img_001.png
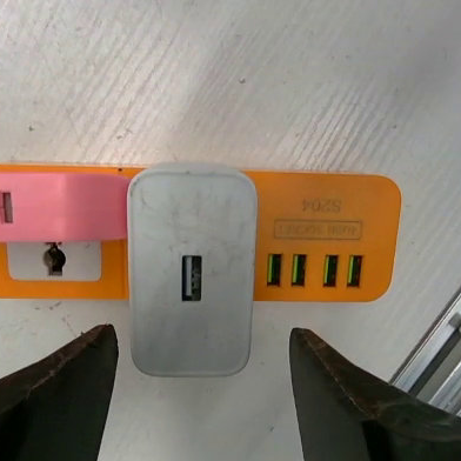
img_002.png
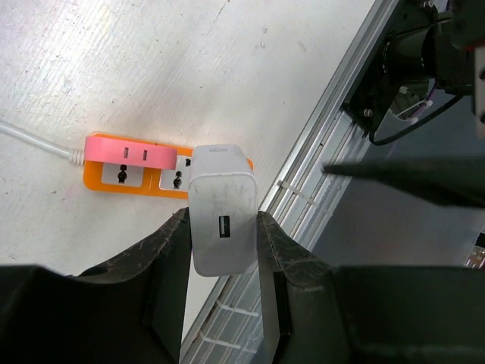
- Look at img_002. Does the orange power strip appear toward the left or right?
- Left.
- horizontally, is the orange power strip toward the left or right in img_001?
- Right.
